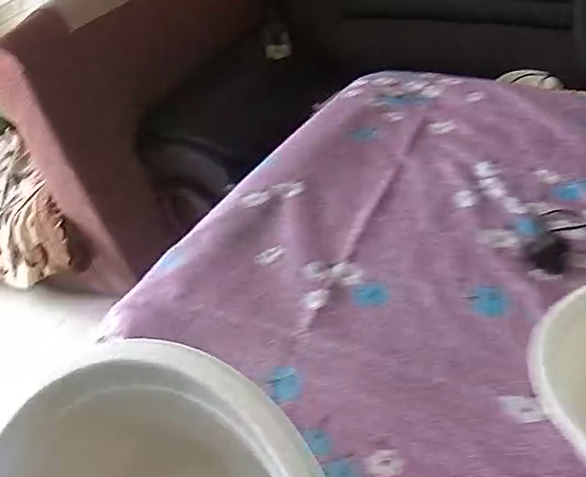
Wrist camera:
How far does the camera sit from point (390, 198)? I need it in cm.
The camera is separated from point (390, 198) by 47.2 centimeters.

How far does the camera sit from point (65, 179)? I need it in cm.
The camera is separated from point (65, 179) by 133.4 centimeters.

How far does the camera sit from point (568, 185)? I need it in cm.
The camera is separated from point (568, 185) by 43.3 centimeters.

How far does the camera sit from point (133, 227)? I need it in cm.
The camera is separated from point (133, 227) by 148.1 centimeters.

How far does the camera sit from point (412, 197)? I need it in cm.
The camera is separated from point (412, 197) by 46.8 centimeters.

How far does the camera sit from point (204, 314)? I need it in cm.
The camera is separated from point (204, 314) by 40.8 centimeters.

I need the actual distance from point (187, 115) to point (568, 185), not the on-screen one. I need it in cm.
A straight line from point (187, 115) to point (568, 185) would be 108.1 centimeters long.

